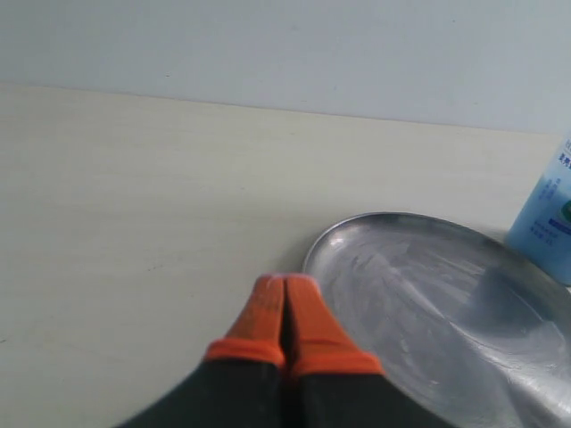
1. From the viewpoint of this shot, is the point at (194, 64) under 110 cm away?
Yes
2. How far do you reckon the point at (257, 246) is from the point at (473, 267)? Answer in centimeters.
20.8
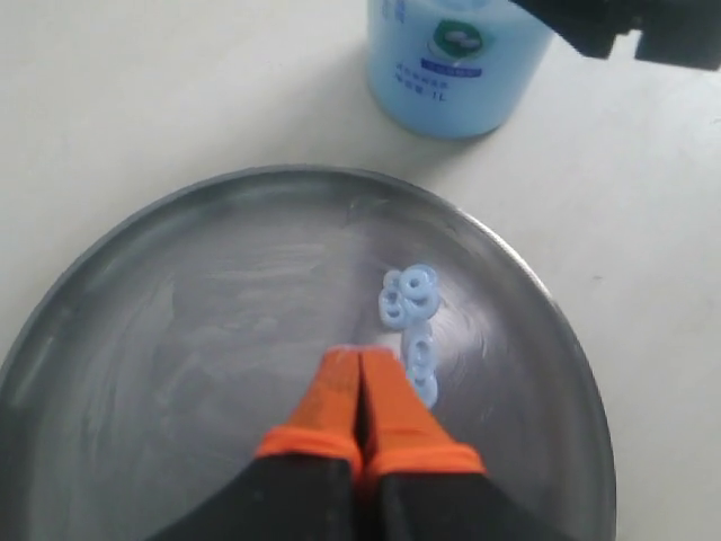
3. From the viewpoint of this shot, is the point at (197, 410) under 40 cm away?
Yes
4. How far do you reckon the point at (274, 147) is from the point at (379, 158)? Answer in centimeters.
5.5
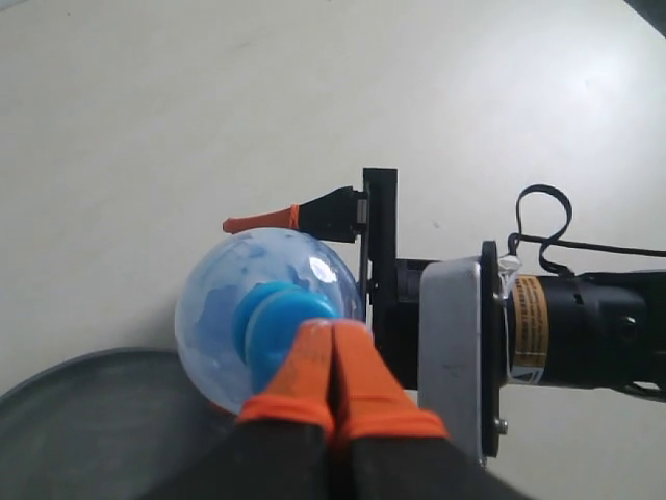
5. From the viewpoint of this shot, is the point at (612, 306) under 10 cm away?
No
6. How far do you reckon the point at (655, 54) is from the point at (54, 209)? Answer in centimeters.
69.0
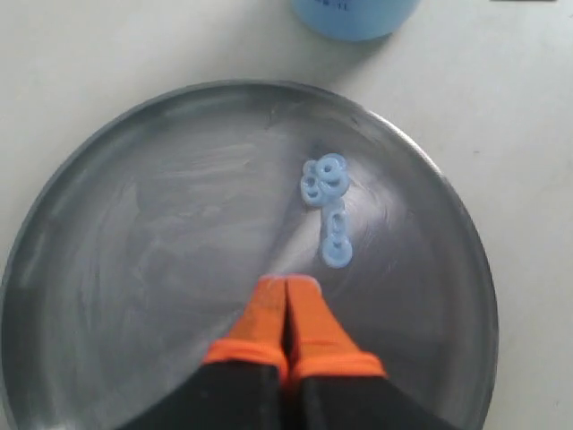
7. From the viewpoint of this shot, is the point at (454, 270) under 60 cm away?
Yes
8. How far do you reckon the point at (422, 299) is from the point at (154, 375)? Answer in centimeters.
15.1
